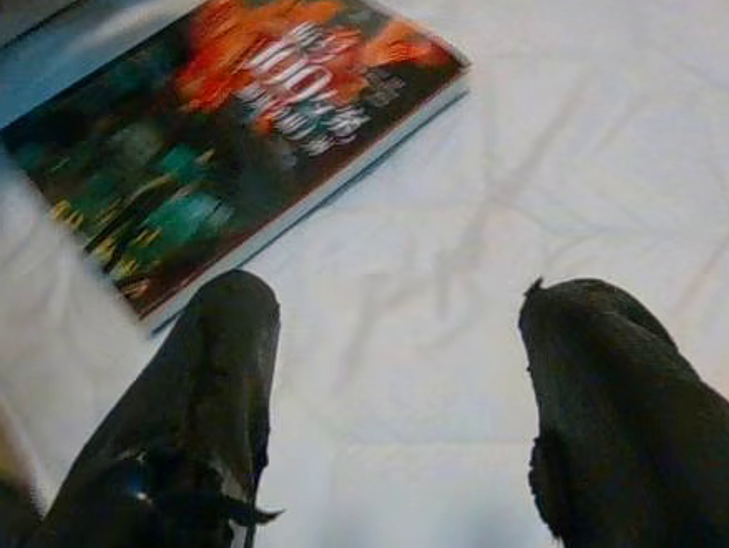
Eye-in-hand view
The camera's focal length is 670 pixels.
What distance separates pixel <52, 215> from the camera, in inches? 12.3 in
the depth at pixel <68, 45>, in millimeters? 361 mm
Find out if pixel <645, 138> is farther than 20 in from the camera no
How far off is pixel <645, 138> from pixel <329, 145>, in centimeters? 15.1 cm
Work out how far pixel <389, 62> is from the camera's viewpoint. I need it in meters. 0.331 m
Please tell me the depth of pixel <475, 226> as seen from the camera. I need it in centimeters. 30.2 cm
